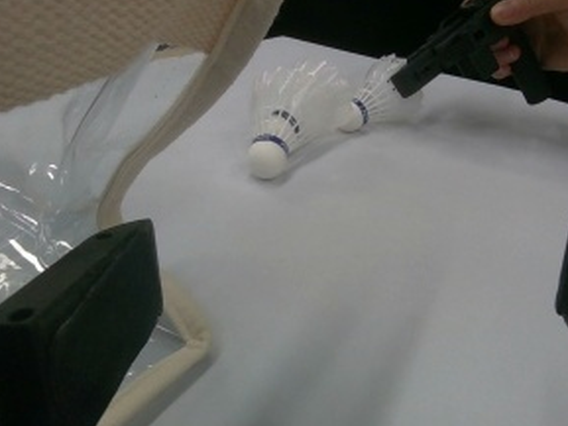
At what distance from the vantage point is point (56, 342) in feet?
0.196

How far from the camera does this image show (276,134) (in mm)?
288

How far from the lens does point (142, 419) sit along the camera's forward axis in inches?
5.61

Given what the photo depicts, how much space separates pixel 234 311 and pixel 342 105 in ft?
0.758

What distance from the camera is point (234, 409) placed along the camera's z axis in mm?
150

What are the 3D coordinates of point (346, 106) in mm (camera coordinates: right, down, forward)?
(55, -91, 364)

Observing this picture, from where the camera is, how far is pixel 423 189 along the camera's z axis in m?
0.295

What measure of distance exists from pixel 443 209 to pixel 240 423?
7.53 inches

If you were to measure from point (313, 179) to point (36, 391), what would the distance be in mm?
245

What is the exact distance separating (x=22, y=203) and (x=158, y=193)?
0.234ft

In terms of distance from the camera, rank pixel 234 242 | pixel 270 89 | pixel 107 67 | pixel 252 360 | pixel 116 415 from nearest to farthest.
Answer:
1. pixel 107 67
2. pixel 116 415
3. pixel 252 360
4. pixel 234 242
5. pixel 270 89

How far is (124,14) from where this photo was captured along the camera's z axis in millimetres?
78

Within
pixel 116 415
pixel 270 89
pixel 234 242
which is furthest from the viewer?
pixel 270 89

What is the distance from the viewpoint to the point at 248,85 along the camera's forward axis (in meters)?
0.452

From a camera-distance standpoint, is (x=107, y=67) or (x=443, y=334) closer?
(x=107, y=67)

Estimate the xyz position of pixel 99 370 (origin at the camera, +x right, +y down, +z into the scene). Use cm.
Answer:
(-2.9, 2.5, 7.0)

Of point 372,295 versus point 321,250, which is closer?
point 372,295

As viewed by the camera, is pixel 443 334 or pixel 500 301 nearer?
pixel 443 334

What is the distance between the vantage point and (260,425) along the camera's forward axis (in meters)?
0.146

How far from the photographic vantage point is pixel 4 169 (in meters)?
0.275

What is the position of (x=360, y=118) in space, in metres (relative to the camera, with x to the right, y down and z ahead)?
(0.067, -0.082, 0.367)

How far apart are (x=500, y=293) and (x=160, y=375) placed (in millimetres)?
165

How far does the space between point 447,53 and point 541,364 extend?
0.257 m
